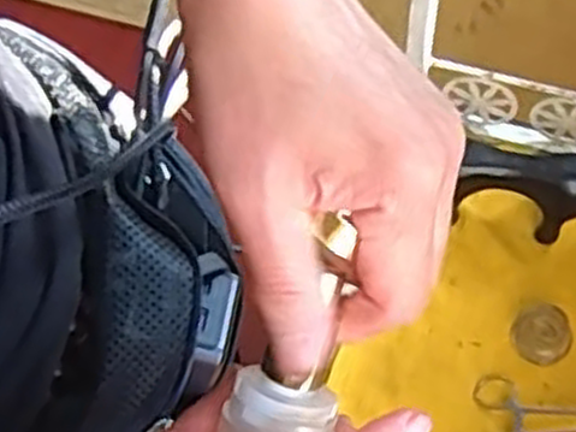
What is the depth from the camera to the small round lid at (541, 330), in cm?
70.2
